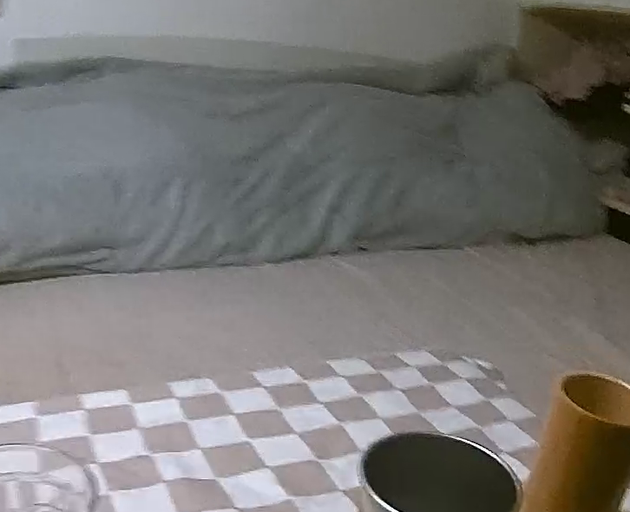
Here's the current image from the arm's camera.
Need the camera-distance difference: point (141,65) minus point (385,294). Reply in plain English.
The depth of point (141,65) exceeds that of point (385,294) by 29 cm.

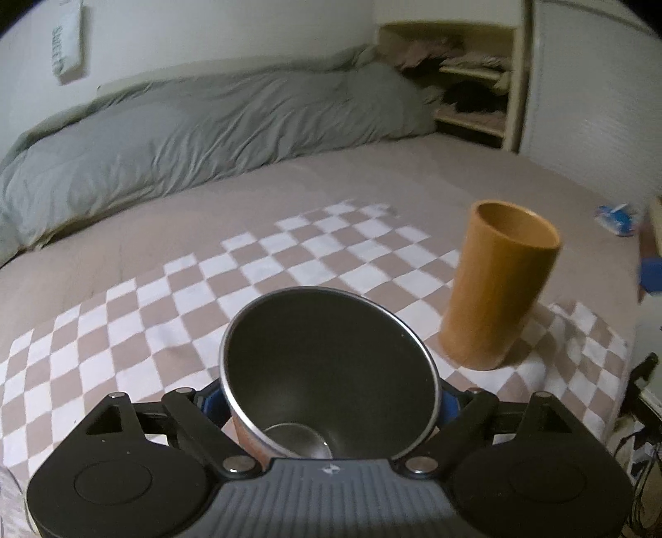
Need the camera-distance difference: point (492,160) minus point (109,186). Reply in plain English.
The depth of point (492,160) exceeds that of point (109,186) by 33 cm.

